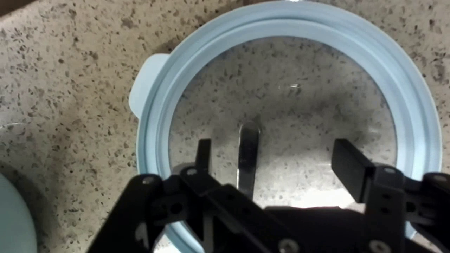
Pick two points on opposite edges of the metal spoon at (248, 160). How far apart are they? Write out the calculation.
Physical span ~ 1.3 cm
Endpoints: (238, 159), (256, 161)
Apparent span = sqrt((256 - 238)**2 + (161 - 159)**2) = 18 px
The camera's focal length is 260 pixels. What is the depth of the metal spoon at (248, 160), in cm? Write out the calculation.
Distance = focal length * physical span / apparent span = 260 * 1.3 / 18 = 18.8 cm
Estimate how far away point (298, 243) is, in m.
0.071
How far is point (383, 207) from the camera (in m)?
0.089
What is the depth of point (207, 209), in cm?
9.6
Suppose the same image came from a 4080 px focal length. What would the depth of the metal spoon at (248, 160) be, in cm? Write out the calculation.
Distance = focal length * physical span / apparent span = 4080 * 1.3 / 18 = 294.7 cm
